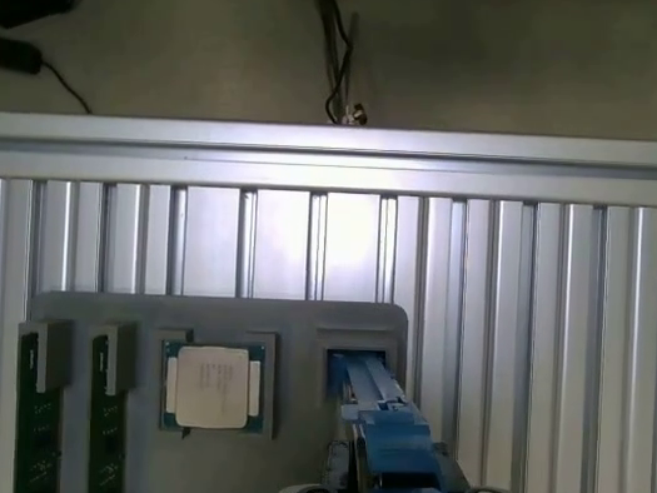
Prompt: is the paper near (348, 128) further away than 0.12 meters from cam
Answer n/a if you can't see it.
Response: n/a

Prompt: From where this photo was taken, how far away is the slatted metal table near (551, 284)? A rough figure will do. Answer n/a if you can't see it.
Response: about 0.27 meters

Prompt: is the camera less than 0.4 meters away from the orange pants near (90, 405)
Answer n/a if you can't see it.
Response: n/a

